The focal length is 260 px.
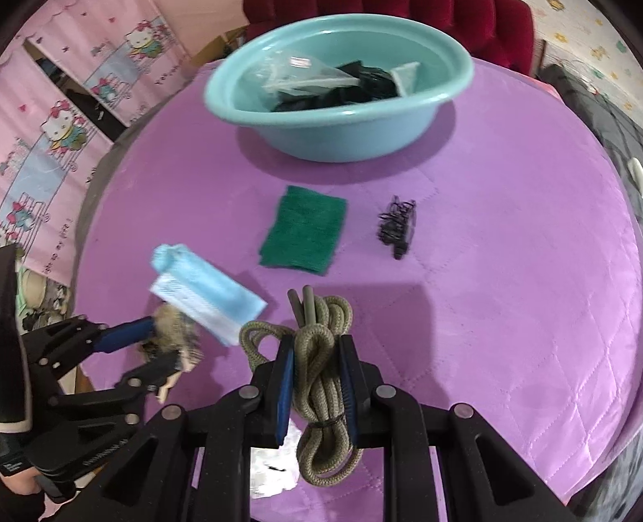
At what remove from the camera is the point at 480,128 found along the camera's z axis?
22.8 centimetres

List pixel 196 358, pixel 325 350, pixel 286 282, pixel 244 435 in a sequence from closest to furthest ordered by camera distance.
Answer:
pixel 244 435 < pixel 325 350 < pixel 196 358 < pixel 286 282

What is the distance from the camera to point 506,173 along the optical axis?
20.2cm

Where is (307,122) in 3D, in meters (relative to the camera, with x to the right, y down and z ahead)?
(-0.009, -0.089, 0.148)

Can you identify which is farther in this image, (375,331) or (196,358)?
(375,331)

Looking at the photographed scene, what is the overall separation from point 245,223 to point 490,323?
237 millimetres

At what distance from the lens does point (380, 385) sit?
0.079 m

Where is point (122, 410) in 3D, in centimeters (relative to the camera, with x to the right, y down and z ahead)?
(-11.6, 8.4, 9.6)

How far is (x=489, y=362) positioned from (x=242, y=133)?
36.4cm

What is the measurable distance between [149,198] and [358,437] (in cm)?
37.0

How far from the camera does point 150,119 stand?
38.3 centimetres

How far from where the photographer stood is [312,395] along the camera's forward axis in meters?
0.109

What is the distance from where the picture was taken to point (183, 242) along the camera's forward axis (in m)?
0.256

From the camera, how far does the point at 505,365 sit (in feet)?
0.485

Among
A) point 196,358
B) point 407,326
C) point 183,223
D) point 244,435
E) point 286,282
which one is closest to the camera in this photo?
point 244,435

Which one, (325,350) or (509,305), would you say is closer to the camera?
(325,350)

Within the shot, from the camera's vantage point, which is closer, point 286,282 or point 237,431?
point 237,431

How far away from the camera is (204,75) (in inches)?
15.63

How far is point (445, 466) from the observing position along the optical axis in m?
0.053

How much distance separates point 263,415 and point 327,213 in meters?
0.175

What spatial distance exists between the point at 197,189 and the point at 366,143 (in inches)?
8.05

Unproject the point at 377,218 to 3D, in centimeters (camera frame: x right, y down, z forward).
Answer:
(4.9, -3.7, 21.7)

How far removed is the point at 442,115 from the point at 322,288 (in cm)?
24.5
